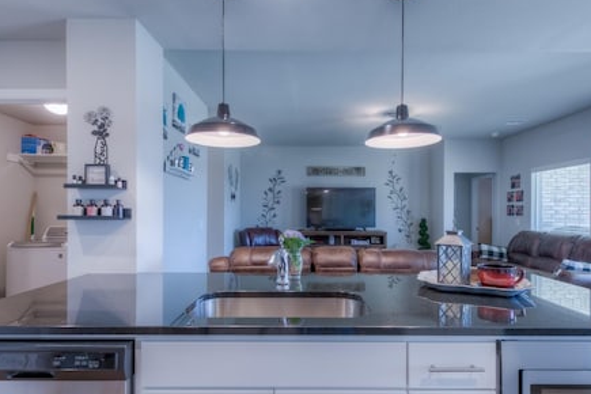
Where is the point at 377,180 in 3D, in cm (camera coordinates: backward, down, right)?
(-753, -34, 166)

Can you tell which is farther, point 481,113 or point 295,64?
point 481,113

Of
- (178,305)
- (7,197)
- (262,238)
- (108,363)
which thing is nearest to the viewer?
(108,363)

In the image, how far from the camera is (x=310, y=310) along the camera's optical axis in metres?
1.69

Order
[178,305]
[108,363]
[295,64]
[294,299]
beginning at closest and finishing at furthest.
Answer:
[108,363] → [178,305] → [294,299] → [295,64]

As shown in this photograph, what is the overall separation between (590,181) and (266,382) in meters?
5.27

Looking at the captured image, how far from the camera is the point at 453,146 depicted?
6.74 metres

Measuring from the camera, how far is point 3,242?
13.3 feet

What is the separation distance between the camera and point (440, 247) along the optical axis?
1668mm

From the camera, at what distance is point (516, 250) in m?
5.49

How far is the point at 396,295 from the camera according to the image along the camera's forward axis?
154cm

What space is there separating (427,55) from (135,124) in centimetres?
232

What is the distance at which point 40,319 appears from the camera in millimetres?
1140

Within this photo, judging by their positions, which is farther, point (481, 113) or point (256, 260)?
point (481, 113)

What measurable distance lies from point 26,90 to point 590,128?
591cm

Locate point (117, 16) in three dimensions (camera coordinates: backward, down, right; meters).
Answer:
(-2.26, -1.07, -1.06)

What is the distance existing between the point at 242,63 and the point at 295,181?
4.33m

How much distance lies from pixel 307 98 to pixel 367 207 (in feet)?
11.4

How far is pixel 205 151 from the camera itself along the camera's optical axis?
4.64 m

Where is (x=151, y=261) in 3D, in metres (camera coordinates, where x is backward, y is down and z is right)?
(-2.50, 0.44, -0.97)

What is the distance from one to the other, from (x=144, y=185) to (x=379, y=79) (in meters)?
2.49

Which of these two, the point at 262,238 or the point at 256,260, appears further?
the point at 262,238

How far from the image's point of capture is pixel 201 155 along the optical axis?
441 centimetres
